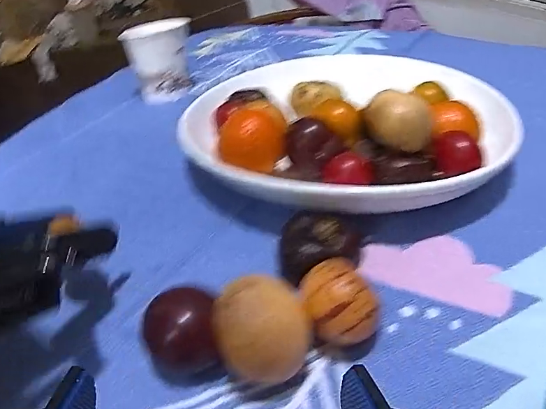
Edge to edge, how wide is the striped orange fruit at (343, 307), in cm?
2.7
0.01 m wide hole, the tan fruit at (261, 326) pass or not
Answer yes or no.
no
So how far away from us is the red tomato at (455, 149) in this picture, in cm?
21.5
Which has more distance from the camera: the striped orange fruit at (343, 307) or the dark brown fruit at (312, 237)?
dark brown fruit
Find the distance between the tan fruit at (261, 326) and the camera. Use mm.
156
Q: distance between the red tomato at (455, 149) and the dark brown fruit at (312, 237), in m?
0.103
